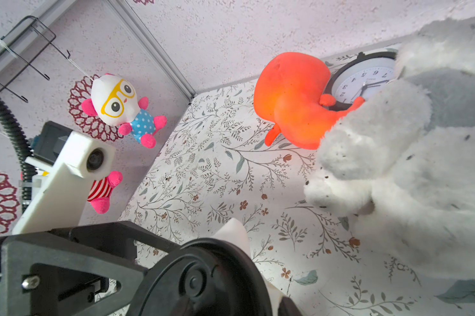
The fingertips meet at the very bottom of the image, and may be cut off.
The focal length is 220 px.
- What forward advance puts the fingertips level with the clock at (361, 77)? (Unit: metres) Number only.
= 0.302
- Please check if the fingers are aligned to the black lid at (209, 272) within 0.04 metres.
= yes
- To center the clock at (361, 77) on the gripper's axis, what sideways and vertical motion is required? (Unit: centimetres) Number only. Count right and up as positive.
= 18.8, 8.2
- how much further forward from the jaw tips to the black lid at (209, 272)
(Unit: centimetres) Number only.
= 1.1
